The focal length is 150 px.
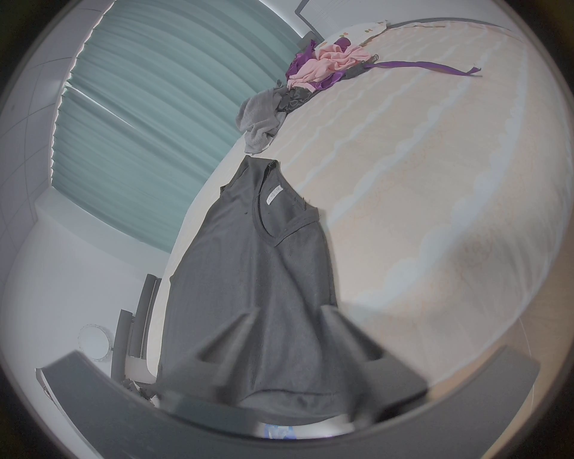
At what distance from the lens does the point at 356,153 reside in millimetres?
149

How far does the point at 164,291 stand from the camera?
0.61m

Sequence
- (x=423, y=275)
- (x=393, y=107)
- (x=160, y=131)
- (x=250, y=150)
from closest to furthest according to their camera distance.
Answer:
1. (x=423, y=275)
2. (x=393, y=107)
3. (x=250, y=150)
4. (x=160, y=131)

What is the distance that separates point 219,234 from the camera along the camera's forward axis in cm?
31.2

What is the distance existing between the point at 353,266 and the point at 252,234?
0.499 ft

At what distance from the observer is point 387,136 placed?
0.417 feet

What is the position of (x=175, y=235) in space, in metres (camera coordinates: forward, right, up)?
(2.077, -1.726, -0.085)

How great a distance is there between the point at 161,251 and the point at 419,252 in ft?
10.09

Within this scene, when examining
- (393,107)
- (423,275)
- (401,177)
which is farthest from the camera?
(393,107)

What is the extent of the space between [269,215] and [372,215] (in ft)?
0.44

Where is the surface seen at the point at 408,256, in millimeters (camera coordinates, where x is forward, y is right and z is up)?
(79, 75, -16)

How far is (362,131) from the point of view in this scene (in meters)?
0.16

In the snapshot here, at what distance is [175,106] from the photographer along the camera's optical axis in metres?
1.02

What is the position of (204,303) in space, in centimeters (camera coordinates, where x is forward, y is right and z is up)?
(23.6, -14.3, -13.0)

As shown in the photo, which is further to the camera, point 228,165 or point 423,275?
point 228,165

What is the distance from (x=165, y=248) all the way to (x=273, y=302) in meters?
2.93

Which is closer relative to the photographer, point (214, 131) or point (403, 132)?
point (403, 132)

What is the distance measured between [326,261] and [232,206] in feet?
0.88

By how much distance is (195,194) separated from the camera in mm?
1728

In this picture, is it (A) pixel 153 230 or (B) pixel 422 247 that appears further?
(A) pixel 153 230

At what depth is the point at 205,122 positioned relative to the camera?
1220 mm

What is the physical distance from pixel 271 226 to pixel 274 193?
0.05 metres

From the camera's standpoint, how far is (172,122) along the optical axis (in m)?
1.11
